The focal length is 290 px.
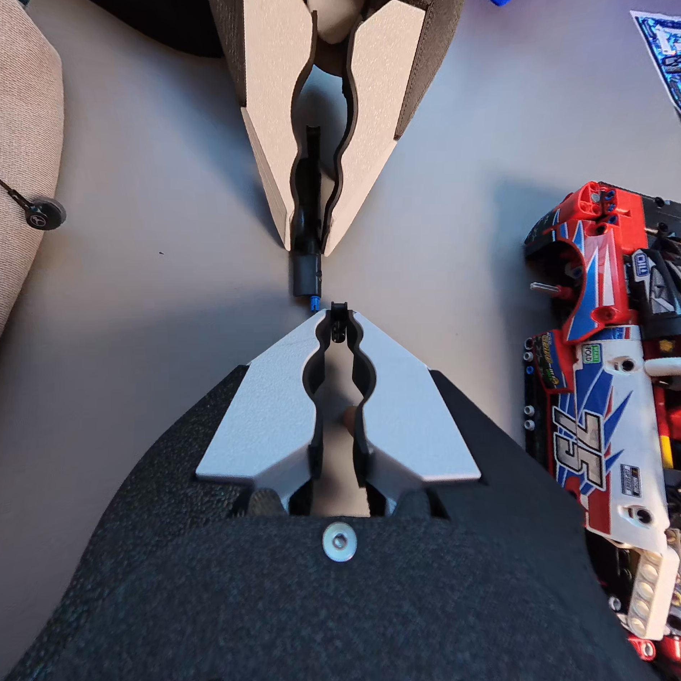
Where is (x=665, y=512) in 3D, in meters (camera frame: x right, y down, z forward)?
(0.133, 0.071, 0.119)

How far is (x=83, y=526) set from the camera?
0.123 metres

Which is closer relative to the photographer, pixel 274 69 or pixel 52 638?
pixel 52 638

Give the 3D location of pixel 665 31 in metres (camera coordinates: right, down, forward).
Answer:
(0.319, -0.305, 0.282)

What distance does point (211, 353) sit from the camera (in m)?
0.148

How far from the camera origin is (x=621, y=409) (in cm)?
13.3

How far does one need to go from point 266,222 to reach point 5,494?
17.0 cm

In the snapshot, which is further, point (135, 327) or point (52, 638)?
point (135, 327)

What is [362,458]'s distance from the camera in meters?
0.075

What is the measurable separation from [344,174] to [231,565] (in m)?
0.145

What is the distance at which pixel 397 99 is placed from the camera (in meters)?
0.121

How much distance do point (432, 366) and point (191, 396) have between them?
0.129 metres

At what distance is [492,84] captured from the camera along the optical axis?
0.740 ft

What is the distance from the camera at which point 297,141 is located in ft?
0.415

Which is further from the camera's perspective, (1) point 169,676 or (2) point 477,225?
(2) point 477,225

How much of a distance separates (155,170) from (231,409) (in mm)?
160

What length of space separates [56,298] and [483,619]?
0.196m

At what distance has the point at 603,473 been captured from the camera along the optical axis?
132 mm

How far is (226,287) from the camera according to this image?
0.512 ft

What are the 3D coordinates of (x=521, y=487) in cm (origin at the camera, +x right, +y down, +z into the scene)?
(3.9, 3.1, 6.2)

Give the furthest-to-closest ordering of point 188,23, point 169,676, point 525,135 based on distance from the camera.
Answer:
point 525,135, point 188,23, point 169,676

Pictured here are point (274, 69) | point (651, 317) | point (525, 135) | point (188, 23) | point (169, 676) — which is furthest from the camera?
point (525, 135)

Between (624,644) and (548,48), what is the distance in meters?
0.386
